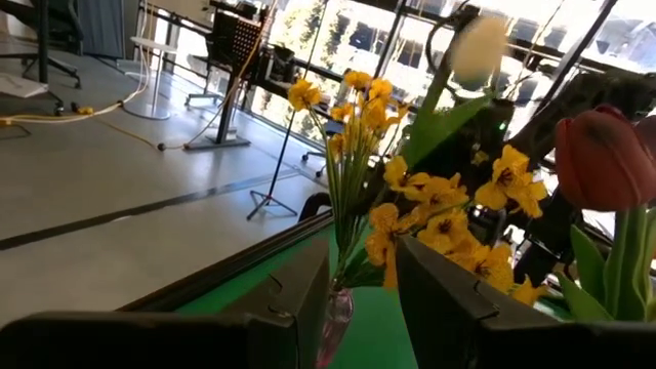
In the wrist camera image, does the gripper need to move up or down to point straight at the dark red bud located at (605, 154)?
up
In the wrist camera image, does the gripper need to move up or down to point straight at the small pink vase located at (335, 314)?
down
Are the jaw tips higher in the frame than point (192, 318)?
yes
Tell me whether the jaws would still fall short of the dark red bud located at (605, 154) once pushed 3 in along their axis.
no
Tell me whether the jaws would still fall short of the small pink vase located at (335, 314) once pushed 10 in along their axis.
no
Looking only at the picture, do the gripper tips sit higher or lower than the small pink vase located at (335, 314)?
higher
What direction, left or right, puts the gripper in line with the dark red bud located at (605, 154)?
right
